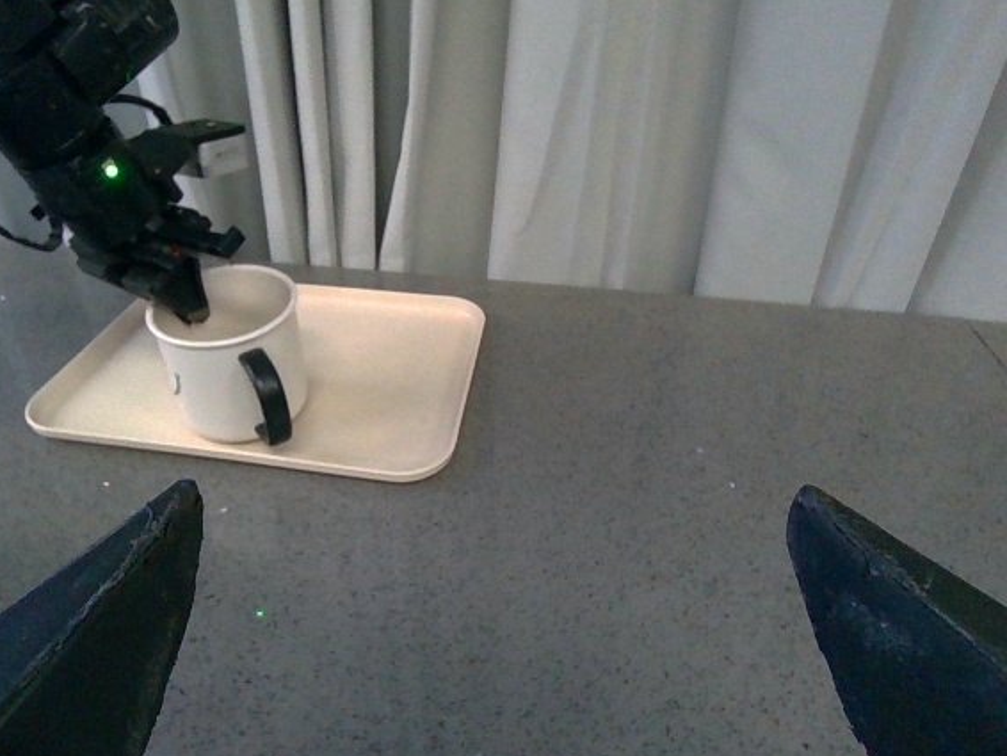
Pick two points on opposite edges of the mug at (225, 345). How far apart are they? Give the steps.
Physical size ~ 12.1 cm
Edge pixels: (216, 266), (237, 441)
Size in the image = sqrt((237 - 216)**2 + (441 - 266)**2) = 176 px
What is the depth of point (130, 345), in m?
0.581
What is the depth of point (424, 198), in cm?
65.6
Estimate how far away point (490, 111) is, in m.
0.610
